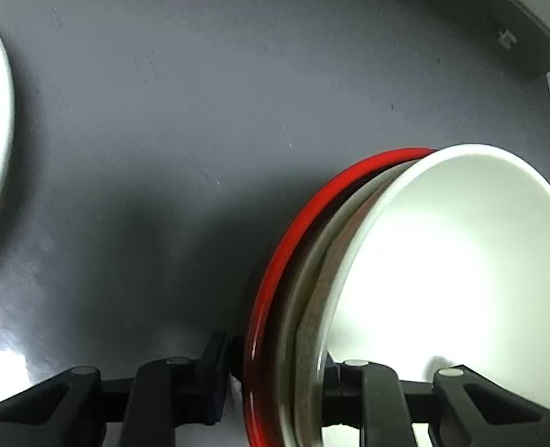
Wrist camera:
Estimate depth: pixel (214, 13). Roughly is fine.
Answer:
0.26 m.
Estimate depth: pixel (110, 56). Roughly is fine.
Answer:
0.23 m.
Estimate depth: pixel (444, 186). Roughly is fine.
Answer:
0.16 m.
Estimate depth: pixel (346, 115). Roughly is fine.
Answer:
0.29 m.
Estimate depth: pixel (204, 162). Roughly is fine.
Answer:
0.24 m.
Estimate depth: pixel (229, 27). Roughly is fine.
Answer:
0.26 m.
